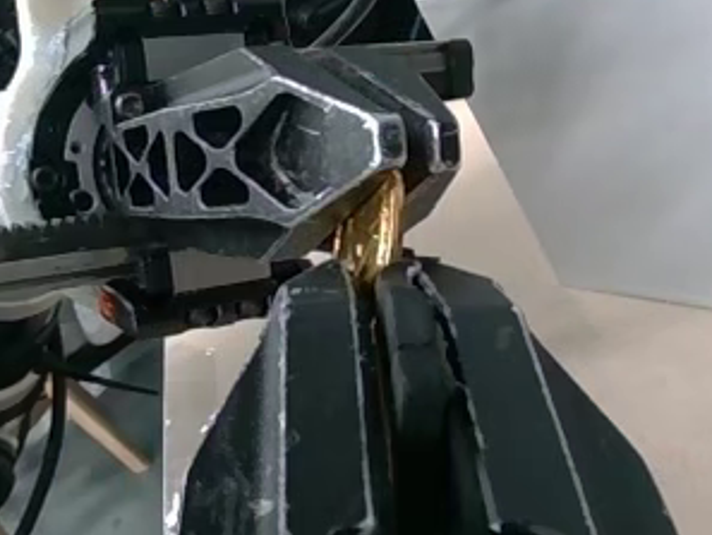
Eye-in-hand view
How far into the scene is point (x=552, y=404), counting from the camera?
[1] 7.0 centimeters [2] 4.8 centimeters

[1]

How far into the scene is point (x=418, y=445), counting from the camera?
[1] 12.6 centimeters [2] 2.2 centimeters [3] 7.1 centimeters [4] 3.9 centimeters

[3]

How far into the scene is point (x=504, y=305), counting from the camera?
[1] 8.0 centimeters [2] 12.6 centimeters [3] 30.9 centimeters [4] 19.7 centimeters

[1]

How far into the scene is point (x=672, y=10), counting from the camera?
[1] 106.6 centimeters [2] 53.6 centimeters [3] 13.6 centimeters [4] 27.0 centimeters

[4]

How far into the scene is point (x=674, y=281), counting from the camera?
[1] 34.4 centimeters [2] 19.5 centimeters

[1]

